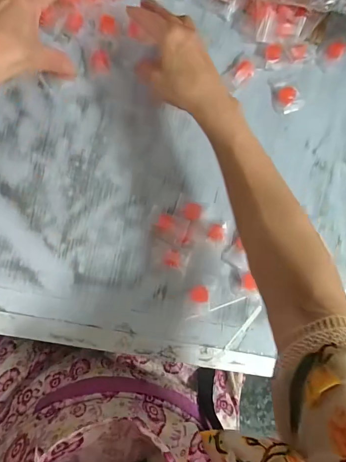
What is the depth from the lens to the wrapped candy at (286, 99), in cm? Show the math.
Edges: (271, 100), (303, 100)
True span across the line of sight ≈ 4.3 cm
Span in pixels = 303 - 271 = 32 px
Focal length ≈ 320 px
Depth = focal length · true span / span in pixels = 320 · 4.3 / 32 = 43.0 cm
